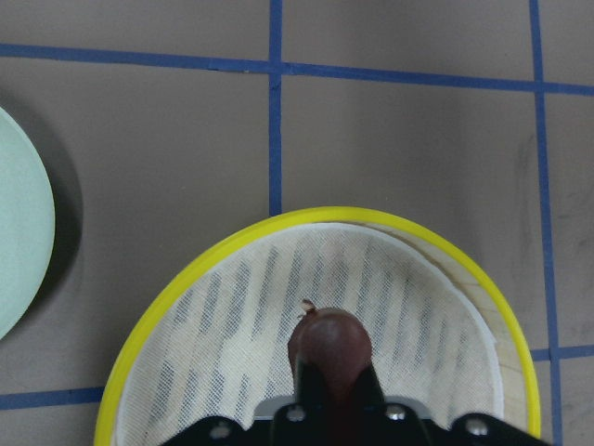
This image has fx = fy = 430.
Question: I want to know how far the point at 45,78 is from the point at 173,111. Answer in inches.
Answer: ~3.5 in

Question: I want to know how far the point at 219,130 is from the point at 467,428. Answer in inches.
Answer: ~10.7 in

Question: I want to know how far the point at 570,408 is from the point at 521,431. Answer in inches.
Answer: ~13.4 in

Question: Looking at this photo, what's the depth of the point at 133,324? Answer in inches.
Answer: ~11.9 in

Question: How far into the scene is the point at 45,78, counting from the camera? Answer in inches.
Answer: ~11.9 in

